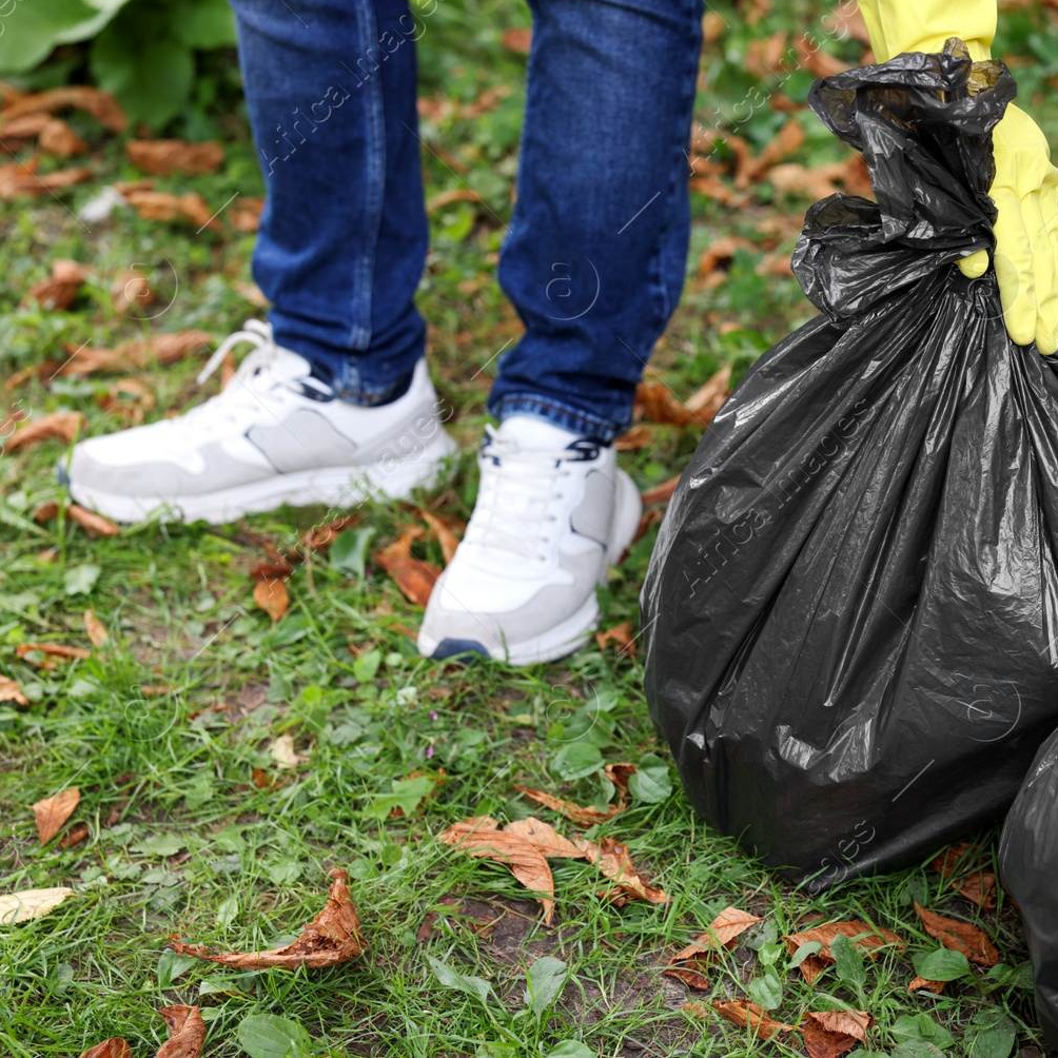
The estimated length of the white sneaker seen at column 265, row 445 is 1 ft.
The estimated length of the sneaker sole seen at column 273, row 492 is 1 ft.
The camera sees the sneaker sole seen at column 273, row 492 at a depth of 5 ft.
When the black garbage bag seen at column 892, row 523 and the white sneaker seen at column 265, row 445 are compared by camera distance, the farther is the white sneaker.
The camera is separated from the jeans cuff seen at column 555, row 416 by 4 ft.
